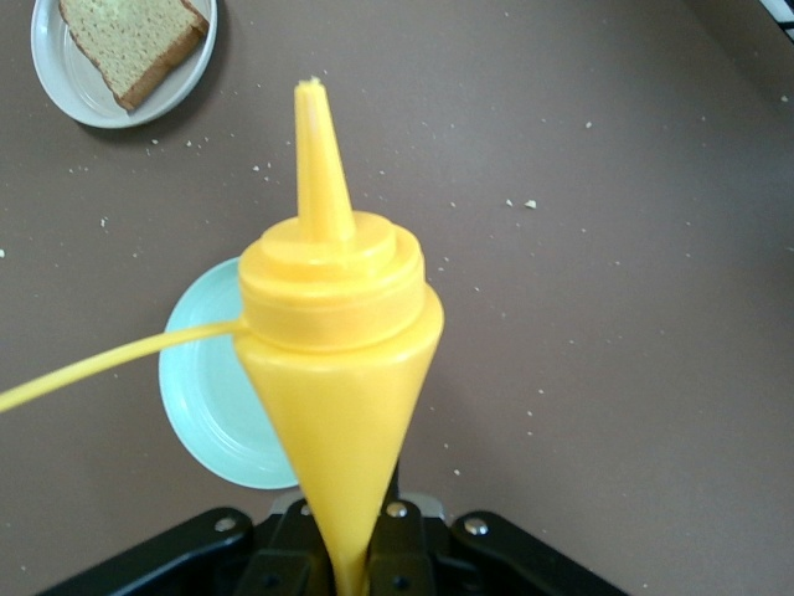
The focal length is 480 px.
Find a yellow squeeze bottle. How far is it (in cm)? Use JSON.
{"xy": [338, 335], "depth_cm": 8.9}
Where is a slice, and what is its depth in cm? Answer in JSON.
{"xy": [137, 40], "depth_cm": 44.7}
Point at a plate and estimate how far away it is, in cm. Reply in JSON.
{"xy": [72, 83], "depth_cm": 47.5}
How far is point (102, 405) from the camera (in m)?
0.467
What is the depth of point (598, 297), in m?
0.379
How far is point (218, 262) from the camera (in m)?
0.447
